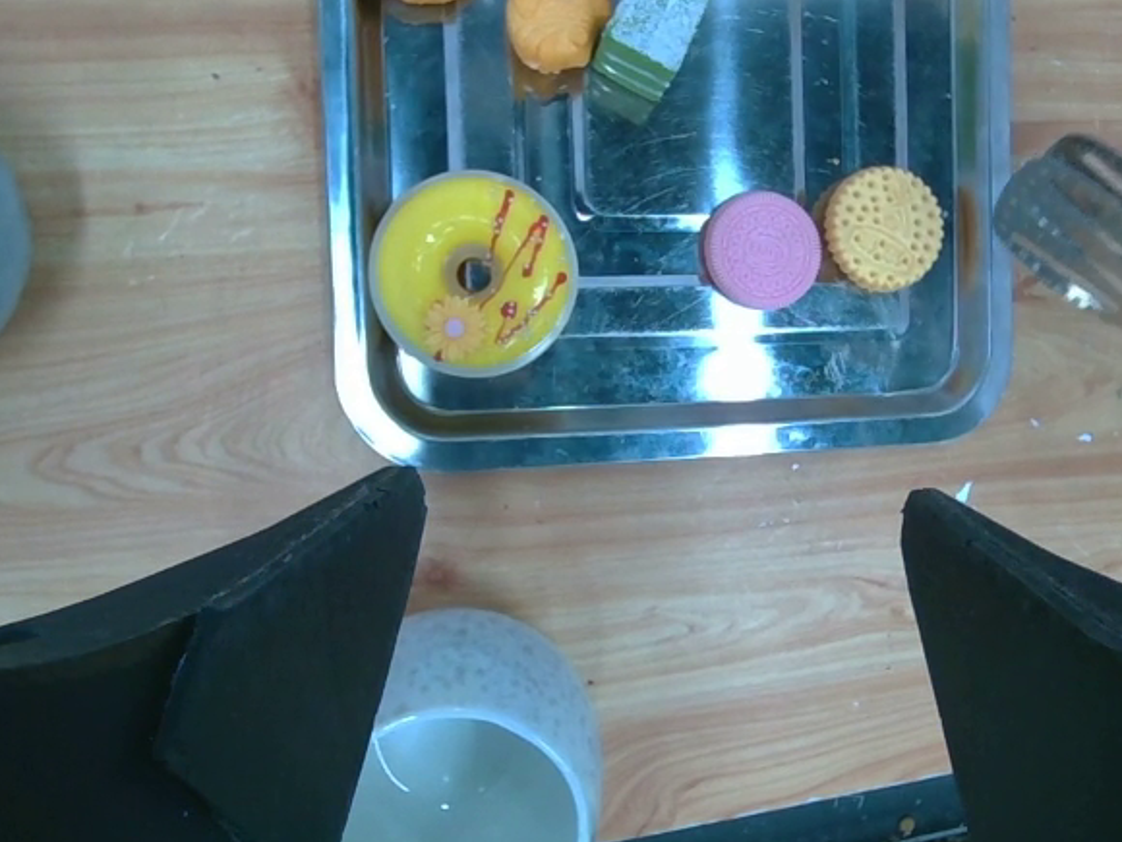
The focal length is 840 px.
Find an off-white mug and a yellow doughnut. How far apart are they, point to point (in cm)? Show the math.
Off-white mug: at (482, 779), depth ≈ 29.7 cm
Yellow doughnut: at (471, 246), depth ≈ 27.4 cm
Offset across the image ≈ 18.6 cm
Depth offset = 29.7 - 27.4 = 2.3 cm
Straight-line distance = √(offset across the image² + depth offset²) = √(18.6² + 2.3²) = 18.7 cm
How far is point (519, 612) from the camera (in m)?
0.312
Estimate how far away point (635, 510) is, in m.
0.319
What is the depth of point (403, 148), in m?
0.295
